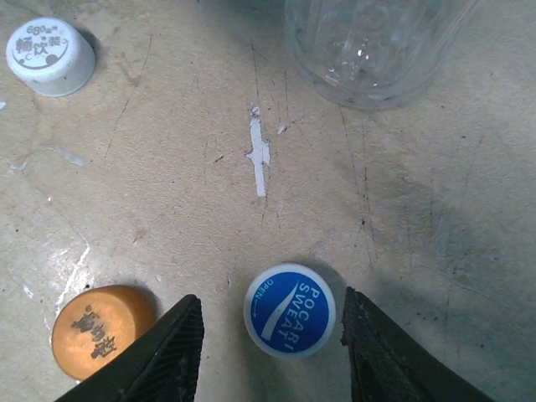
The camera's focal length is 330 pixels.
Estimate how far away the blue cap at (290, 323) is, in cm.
10.2
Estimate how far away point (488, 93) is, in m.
0.134
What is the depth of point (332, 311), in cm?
10.6
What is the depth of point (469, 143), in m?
0.129
